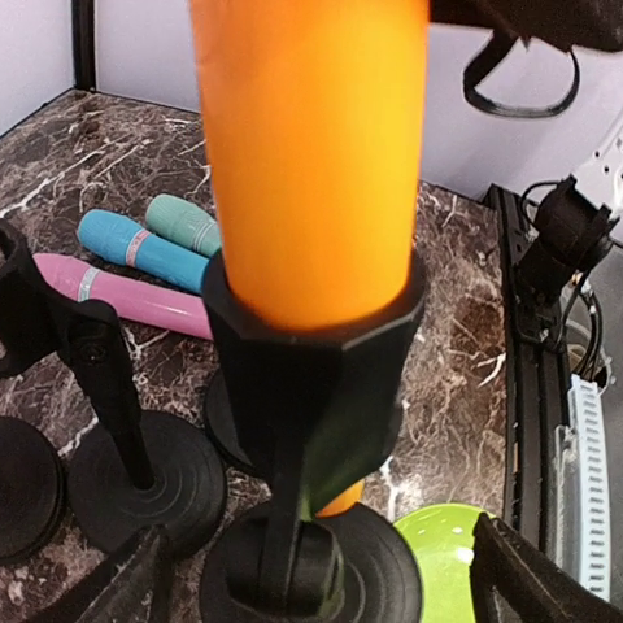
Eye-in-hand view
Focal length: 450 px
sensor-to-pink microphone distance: 34.6 centimeters.
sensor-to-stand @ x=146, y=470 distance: 24.4 centimeters.
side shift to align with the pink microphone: 13.9 centimeters left.
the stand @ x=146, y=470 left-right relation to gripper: Left.
